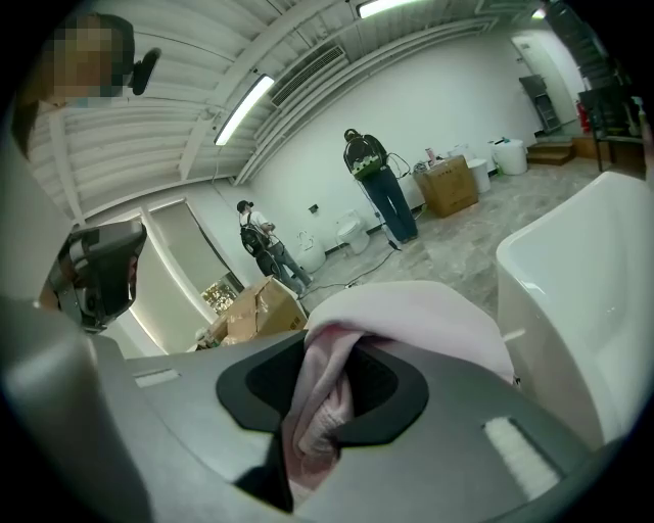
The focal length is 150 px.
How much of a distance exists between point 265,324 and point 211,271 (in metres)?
1.90

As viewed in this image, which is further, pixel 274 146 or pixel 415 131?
pixel 274 146

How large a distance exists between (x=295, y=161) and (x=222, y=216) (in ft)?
5.69

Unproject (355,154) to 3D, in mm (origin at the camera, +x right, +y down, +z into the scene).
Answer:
(264, -978, 1348)

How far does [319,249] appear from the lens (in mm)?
3047

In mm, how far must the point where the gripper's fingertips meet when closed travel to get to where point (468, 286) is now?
1150

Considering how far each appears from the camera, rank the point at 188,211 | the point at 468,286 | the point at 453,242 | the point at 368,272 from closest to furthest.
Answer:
1. the point at 468,286
2. the point at 453,242
3. the point at 368,272
4. the point at 188,211

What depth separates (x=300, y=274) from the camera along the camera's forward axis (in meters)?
2.47

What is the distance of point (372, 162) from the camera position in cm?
128.6

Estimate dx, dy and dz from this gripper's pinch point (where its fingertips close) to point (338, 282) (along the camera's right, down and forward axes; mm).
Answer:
(145, 315, 1880)

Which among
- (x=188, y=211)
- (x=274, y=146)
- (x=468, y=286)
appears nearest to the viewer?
(x=468, y=286)

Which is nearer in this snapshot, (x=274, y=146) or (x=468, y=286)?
(x=468, y=286)

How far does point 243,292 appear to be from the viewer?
142.0cm

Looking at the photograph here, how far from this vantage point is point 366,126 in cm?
205.4

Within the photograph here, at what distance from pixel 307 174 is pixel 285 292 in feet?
7.78

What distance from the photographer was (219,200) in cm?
251.6

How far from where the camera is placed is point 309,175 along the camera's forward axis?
9.018ft

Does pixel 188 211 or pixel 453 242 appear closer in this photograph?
pixel 453 242

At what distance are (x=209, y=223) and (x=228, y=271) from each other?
0.91m

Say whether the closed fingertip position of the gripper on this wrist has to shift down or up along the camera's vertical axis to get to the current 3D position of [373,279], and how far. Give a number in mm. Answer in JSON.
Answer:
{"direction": "down", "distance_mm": 211}

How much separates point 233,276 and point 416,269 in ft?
9.33

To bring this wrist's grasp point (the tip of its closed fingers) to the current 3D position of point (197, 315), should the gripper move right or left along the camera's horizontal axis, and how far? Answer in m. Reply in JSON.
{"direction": "left", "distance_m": 1.930}

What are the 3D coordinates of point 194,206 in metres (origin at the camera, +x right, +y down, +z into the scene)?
(-2.309, -0.821, 2.109)

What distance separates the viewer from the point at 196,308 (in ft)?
5.93

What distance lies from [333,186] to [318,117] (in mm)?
1291

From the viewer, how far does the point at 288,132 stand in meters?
2.36

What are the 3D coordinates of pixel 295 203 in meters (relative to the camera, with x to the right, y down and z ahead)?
(-0.679, -1.062, 3.108)
